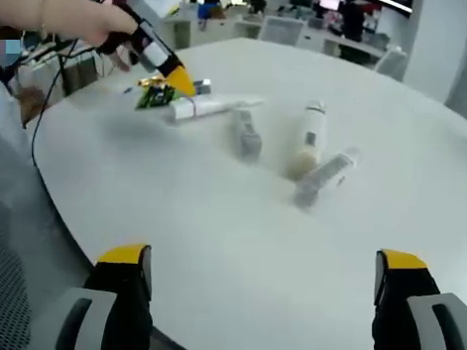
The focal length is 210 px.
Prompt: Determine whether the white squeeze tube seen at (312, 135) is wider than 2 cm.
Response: Yes

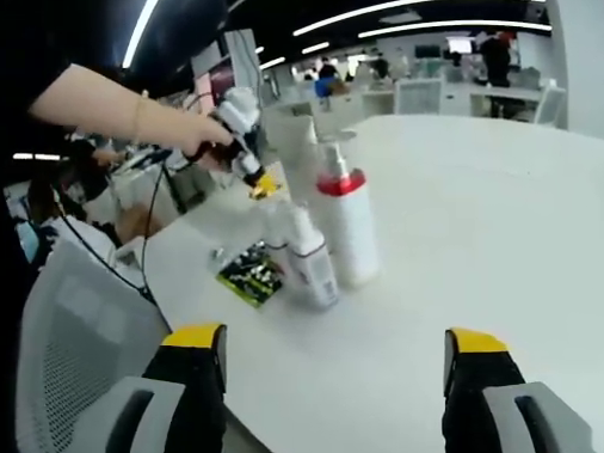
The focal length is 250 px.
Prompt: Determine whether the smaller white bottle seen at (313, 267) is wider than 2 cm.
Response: Yes

